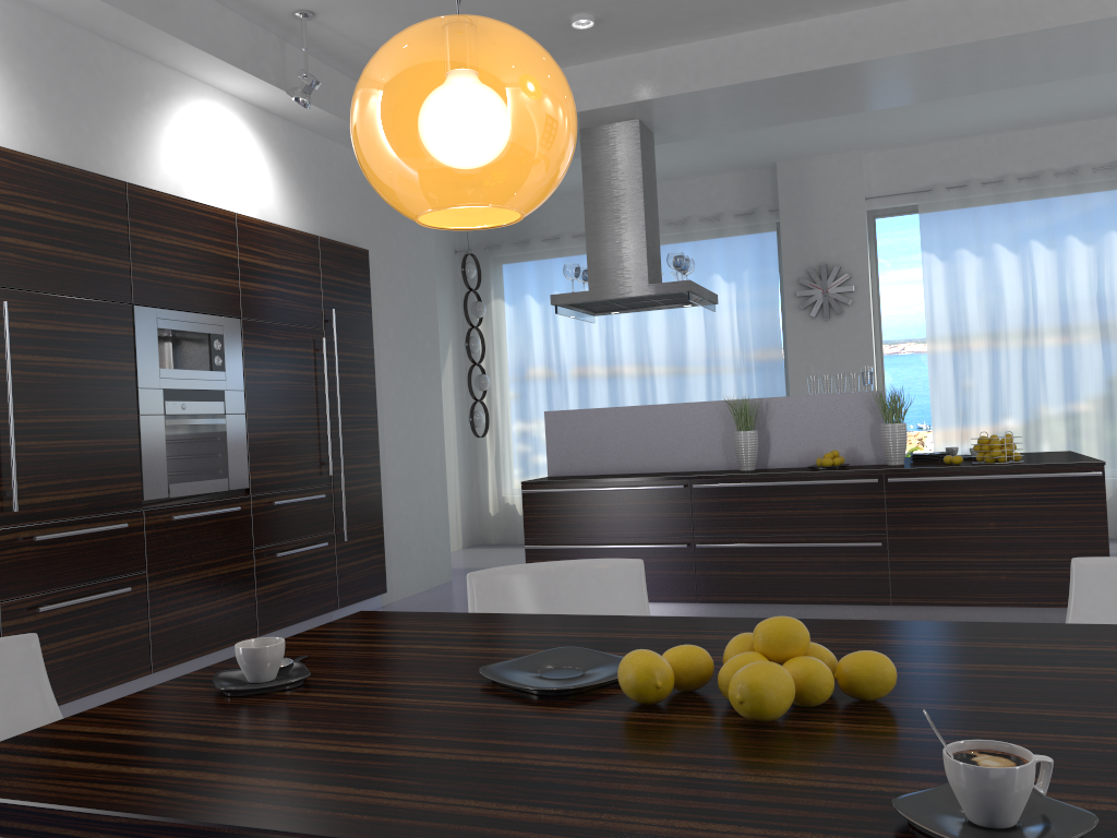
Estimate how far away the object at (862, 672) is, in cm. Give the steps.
Endpoints: (835, 675), (897, 675)
Actual span ≈ 8.7 cm
Span in pixels = 897 - 835 = 62 px
Focal length ≈ 970 px
Distance = focal length * actual span / span in pixels = 970 * 8.7 / 62 = 136.1 cm
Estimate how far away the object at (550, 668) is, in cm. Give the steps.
Endpoints: (481, 674), (621, 659)
Actual span ≈ 23.0 cm
Span in pixels = sqrt((621 - 481)^2 + (674 - 659)^2) = 141 px
Distance = focal length * actual span / span in pixels = 970 * 23.0 / 141 = 158.2 cm
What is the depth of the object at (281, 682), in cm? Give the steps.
Endpoints: (215, 687), (308, 670)
Actual span ≈ 16.0 cm
Span in pixels = sqrt((308 - 215)^2 + (687 - 670)^2) = 95 px
Distance = focal length * actual span / span in pixels = 970 * 16.0 / 95 = 163.4 cm
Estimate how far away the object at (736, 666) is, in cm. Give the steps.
Endpoints: (721, 692), (761, 654)
Actual span ≈ 7.9 cm
Span in pixels = sqrt((761 - 721)^2 + (692 - 654)^2) = 55 px
Distance = focal length * actual span / span in pixels = 970 * 7.9 / 55 = 139.3 cm
